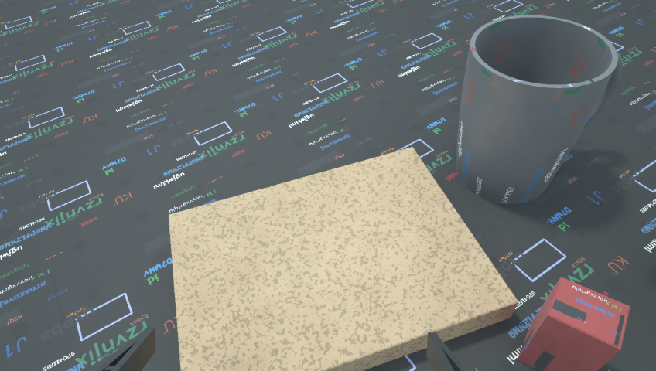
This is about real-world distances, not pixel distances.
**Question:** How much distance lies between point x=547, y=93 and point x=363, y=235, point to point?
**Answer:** 161mm

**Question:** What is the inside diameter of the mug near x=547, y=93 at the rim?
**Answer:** 91mm

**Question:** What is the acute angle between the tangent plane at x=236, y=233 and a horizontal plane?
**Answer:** 0°

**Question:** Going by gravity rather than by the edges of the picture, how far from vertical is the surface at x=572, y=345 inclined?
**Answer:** 0°

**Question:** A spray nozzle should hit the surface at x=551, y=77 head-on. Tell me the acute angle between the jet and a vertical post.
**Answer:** 87°

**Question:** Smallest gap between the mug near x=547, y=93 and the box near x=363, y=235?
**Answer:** 31mm

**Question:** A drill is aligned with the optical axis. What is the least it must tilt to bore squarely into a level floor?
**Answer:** 42°

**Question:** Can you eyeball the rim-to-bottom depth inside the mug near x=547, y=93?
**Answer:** 124mm

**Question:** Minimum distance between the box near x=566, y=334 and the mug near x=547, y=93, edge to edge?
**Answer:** 105mm

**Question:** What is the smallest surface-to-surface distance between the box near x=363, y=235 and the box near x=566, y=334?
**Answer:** 13mm

